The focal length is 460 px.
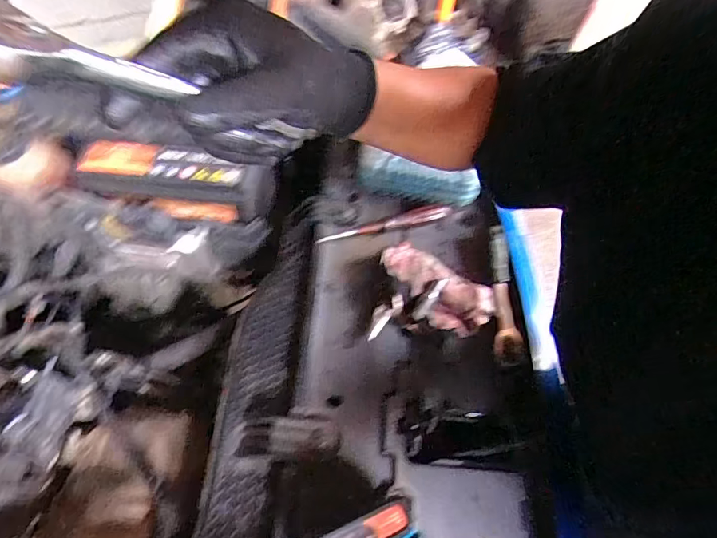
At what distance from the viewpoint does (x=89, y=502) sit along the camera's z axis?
0.56 m

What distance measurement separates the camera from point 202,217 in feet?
2.29

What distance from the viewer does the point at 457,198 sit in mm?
671

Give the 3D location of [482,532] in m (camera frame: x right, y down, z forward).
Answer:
(0.128, 0.272, 0.477)

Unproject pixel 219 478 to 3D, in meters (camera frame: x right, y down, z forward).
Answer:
(-0.150, 0.228, 0.502)

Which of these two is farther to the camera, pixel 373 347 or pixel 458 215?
pixel 458 215

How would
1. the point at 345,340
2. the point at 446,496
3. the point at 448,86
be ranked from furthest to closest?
the point at 345,340 → the point at 446,496 → the point at 448,86

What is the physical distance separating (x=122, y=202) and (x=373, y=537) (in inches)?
20.96

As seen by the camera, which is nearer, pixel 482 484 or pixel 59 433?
pixel 482 484

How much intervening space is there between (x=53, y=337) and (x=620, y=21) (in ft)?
6.19

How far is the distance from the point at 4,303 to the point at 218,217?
0.37 m

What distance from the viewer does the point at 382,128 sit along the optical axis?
352 mm

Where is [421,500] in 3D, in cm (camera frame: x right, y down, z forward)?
(6.7, 24.4, 48.9)

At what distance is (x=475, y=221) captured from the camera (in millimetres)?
670

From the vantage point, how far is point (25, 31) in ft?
0.59

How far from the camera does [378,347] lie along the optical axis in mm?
567

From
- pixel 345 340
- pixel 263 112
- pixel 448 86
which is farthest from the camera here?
pixel 345 340

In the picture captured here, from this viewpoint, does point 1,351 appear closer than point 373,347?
No

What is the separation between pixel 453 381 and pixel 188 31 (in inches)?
17.90

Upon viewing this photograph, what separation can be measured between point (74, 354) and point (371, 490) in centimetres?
45.3

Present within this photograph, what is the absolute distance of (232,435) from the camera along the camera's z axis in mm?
523

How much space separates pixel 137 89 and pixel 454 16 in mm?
2116

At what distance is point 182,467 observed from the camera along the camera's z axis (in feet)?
1.89
